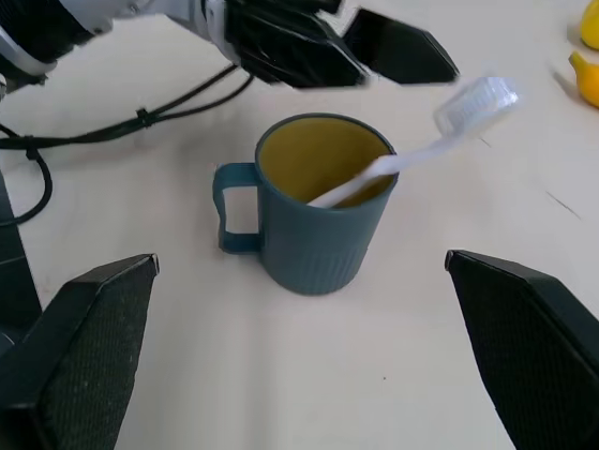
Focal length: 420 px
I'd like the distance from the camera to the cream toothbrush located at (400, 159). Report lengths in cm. That's 23.4 cm.
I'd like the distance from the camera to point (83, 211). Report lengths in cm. That's 31.2 cm.
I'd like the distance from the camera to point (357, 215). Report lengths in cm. That's 22.0 cm.
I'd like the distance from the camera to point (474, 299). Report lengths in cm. That's 9.2 cm.
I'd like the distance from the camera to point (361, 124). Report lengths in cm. That's 25.2 cm.
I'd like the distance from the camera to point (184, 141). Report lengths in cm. That's 36.3 cm.
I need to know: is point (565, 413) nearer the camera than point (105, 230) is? Yes.
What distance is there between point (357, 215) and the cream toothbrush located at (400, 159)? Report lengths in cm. Best guess: 4.2 cm.
